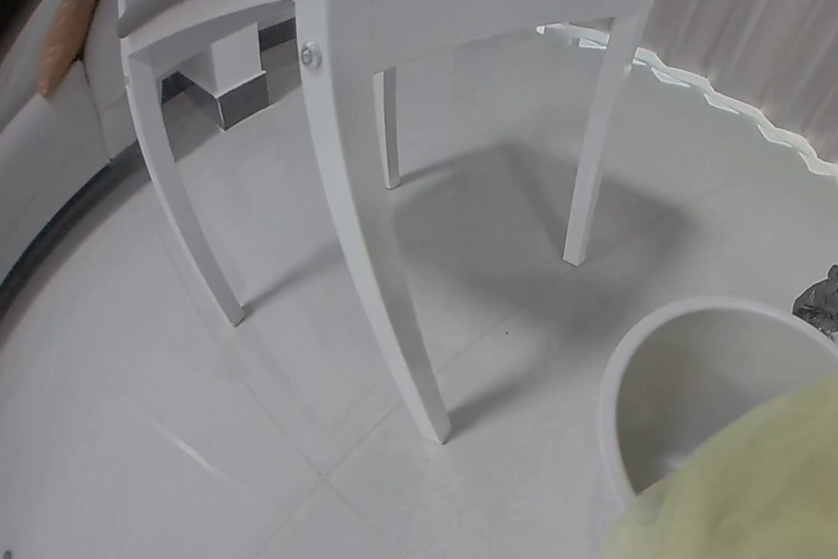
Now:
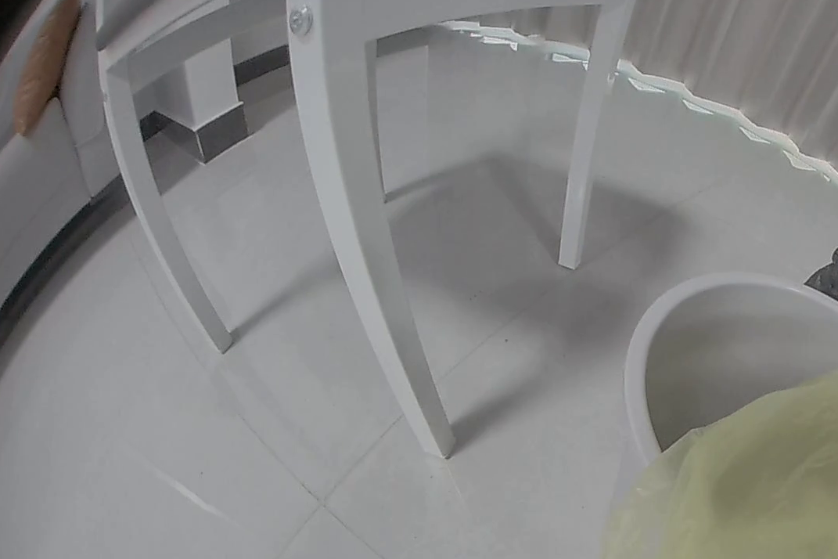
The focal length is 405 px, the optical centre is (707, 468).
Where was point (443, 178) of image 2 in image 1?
[457, 164]
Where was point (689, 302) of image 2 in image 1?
[672, 324]
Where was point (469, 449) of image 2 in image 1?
[465, 436]
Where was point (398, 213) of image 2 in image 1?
[411, 198]
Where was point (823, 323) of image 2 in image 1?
[807, 352]
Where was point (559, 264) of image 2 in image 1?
[564, 260]
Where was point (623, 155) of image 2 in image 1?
[637, 150]
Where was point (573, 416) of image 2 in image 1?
[565, 411]
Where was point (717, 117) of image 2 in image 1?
[736, 115]
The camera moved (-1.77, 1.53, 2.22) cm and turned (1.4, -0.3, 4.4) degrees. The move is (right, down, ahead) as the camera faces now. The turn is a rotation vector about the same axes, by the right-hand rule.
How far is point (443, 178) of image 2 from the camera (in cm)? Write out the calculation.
In image 1: (457, 164)
Lens distortion: too large to triangulate
Estimated depth ≈ 53.8 cm
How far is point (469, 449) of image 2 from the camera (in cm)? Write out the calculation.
In image 1: (465, 436)
Lens distortion: too large to triangulate
Estimated depth ≈ 38.1 cm
